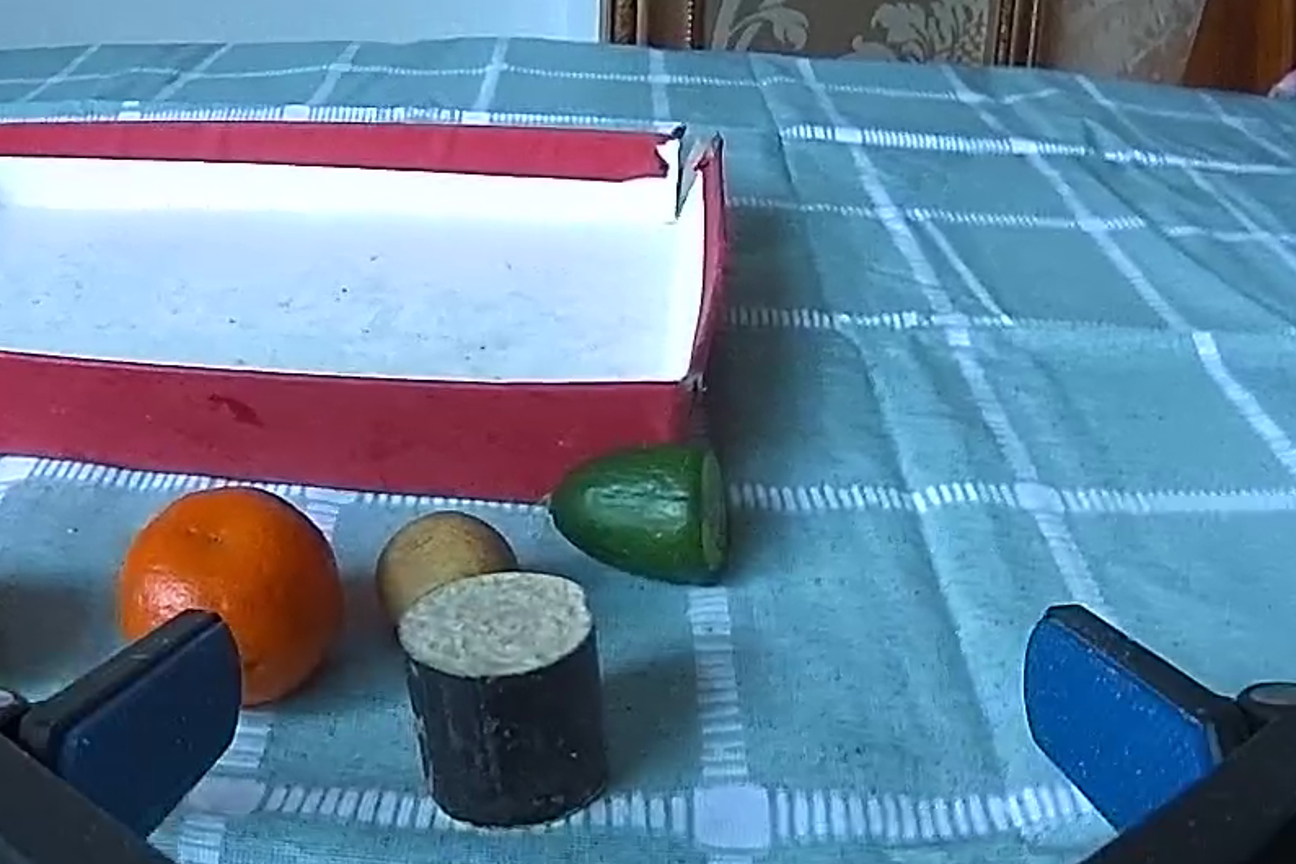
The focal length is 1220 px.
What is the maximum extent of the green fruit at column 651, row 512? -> 3.9 cm
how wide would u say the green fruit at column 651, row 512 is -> 2.7 cm
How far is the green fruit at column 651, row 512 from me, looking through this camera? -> 26.1 cm
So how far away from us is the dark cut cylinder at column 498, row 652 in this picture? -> 19.6 cm
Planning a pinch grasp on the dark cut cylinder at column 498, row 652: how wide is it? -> 3.2 cm
